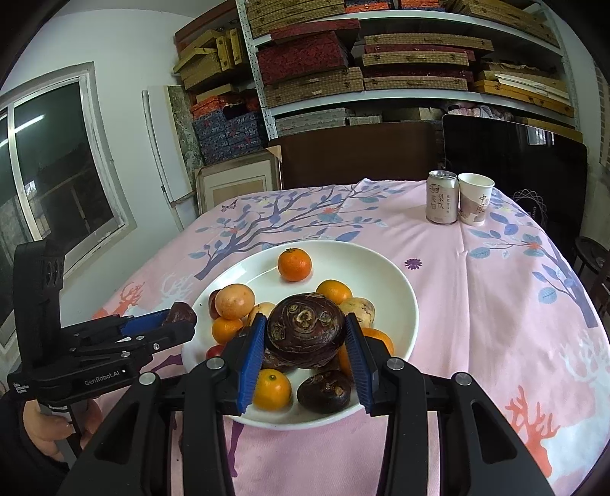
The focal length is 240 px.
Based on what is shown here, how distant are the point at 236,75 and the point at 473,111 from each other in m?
1.469

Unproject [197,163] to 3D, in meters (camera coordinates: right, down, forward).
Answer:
(-0.786, -0.696, 1.463)

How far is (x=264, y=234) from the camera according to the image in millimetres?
467

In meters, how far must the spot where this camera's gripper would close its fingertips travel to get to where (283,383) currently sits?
0.072

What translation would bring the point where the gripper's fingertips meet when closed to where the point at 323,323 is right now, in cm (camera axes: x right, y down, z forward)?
(0.7, -0.6, -2.0)

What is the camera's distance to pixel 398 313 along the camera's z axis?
0.219 metres

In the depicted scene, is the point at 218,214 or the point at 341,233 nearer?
the point at 341,233

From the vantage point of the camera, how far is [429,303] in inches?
9.60

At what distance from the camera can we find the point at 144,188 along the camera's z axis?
3.715ft

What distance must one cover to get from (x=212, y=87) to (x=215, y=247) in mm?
1535

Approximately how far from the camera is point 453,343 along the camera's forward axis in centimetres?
19.0

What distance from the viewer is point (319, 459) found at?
0.443ft

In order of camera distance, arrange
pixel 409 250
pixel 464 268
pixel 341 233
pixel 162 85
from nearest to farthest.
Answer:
pixel 464 268
pixel 409 250
pixel 341 233
pixel 162 85

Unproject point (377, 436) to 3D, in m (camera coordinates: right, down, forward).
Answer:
(0.056, 0.140, 0.142)

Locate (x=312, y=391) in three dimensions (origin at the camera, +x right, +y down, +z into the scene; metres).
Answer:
(0.005, 0.098, 0.156)

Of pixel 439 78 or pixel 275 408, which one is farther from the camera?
pixel 439 78

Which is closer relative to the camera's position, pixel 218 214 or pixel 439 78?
pixel 218 214

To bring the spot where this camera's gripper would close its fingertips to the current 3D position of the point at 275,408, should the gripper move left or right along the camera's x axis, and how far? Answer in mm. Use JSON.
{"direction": "left", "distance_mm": 26}

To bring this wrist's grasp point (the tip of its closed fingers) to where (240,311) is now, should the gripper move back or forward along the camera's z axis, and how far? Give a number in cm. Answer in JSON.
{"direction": "forward", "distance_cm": 9.7}

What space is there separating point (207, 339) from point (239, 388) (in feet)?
0.674

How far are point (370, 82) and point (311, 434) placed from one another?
126.2 centimetres

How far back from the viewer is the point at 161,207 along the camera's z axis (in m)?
1.264

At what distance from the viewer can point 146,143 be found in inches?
42.34

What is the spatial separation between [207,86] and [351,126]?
1103mm

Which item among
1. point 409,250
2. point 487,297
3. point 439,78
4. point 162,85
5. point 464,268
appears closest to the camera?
point 487,297

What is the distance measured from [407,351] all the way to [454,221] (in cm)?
31.7

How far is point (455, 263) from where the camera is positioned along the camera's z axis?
28.6 centimetres
